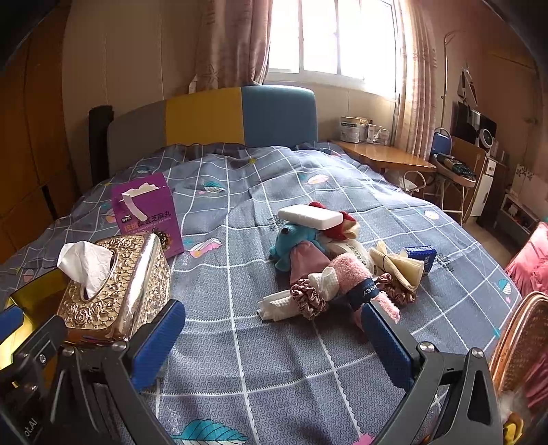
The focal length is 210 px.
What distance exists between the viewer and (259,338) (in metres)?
0.24

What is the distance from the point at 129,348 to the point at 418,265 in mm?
338

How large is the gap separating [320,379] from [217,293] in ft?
0.61

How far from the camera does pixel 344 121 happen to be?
1135 mm

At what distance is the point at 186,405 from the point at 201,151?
3.027 ft

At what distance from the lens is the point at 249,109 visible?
853mm

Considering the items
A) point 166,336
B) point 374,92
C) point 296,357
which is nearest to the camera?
point 166,336

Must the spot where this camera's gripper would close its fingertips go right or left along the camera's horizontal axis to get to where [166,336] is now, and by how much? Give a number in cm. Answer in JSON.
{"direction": "left", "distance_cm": 5.3}

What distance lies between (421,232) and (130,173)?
98.9cm

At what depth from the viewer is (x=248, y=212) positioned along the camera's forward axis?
0.47 m

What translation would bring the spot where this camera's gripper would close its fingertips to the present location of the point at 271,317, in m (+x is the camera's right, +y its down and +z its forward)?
(-0.002, 0.064, 0.129)

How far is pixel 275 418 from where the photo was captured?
15.4 cm

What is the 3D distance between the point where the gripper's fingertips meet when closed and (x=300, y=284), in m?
0.13

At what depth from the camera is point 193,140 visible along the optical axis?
2.813 feet

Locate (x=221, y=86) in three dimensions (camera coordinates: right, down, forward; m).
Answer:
(-0.276, -0.837, 0.905)

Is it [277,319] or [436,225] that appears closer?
[277,319]

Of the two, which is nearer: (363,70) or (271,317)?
(271,317)

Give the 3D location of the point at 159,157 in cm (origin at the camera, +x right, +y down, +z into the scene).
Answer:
(-49.5, -35.8, 78.2)

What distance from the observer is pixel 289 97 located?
862mm

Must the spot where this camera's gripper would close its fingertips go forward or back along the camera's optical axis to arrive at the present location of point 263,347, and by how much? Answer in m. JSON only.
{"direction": "forward", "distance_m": 0.098}

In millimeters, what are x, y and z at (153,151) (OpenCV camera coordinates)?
(-572, -424, 839)

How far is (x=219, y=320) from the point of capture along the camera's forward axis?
25.8cm

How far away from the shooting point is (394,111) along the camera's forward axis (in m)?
1.18

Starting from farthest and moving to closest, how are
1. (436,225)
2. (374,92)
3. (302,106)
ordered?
(374,92)
(302,106)
(436,225)

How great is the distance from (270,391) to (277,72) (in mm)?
1452

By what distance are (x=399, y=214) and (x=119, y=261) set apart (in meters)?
0.59
